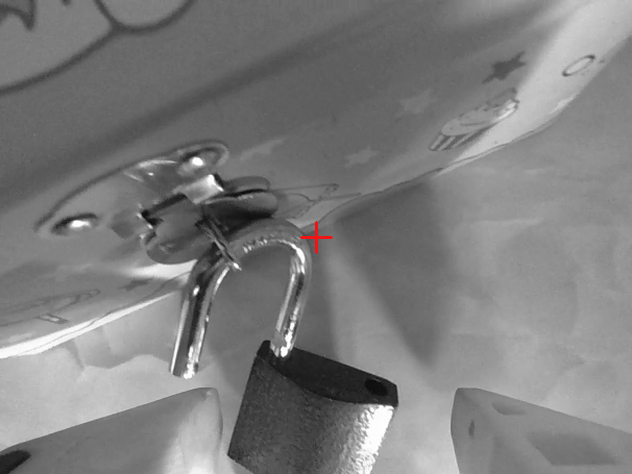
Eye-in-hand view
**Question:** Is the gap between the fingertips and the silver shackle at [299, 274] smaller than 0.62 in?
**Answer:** no

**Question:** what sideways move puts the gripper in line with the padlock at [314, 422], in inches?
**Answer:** 0.2 in left

